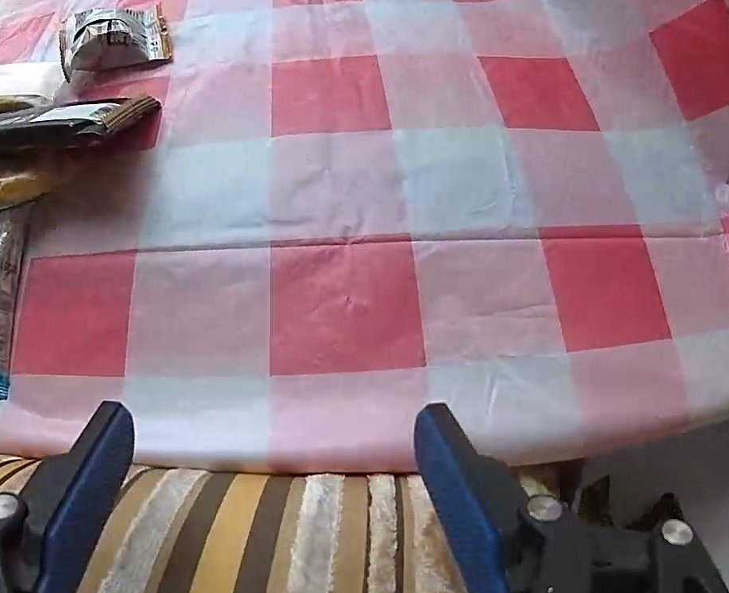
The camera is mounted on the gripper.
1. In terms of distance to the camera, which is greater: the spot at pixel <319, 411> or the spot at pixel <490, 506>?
The spot at pixel <319, 411> is further.
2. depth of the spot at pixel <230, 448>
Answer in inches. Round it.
It's 6 inches away.
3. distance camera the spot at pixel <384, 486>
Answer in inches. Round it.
6 inches from the camera.
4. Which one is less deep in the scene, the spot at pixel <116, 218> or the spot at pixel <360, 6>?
The spot at pixel <116, 218> is closest.
